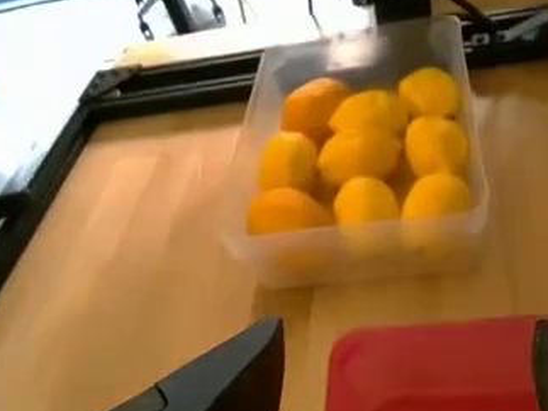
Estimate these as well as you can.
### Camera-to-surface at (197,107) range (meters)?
0.640

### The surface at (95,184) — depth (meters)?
0.593

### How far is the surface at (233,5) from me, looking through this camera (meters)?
2.895

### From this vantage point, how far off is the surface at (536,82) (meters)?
0.495

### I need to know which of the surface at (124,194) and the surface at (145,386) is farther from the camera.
surface at (124,194)

